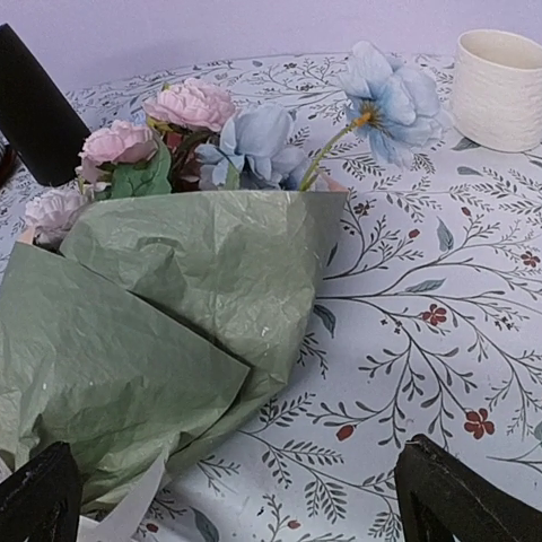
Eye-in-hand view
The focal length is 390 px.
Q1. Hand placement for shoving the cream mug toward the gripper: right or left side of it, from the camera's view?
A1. right

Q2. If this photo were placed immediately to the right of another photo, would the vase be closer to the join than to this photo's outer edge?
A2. yes

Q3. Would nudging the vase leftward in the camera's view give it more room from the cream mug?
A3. yes

